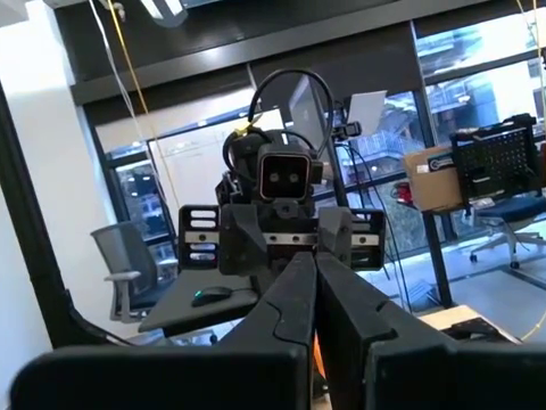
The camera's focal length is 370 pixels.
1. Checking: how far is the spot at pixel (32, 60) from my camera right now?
3.28 m.
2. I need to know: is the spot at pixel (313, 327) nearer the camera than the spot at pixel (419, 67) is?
Yes.
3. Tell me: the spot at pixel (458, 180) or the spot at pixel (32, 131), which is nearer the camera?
The spot at pixel (458, 180).
